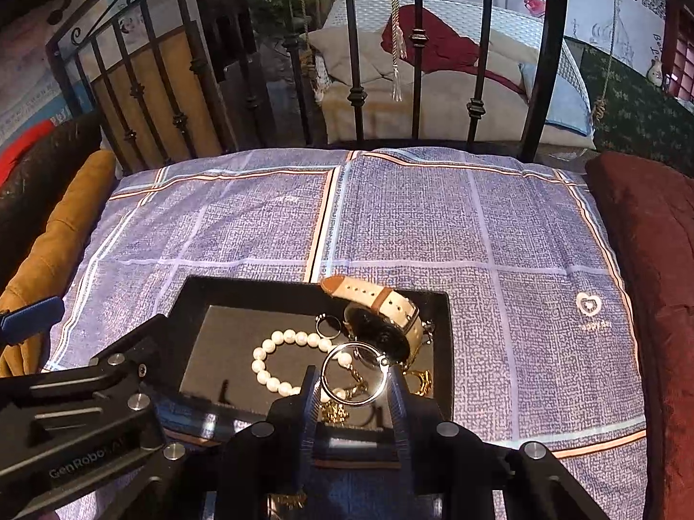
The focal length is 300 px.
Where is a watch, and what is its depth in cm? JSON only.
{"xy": [381, 317], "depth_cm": 16.9}
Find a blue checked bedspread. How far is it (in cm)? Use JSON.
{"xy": [503, 234], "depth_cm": 26.6}
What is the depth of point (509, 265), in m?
0.246
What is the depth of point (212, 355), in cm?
21.7
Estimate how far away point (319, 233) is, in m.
0.284
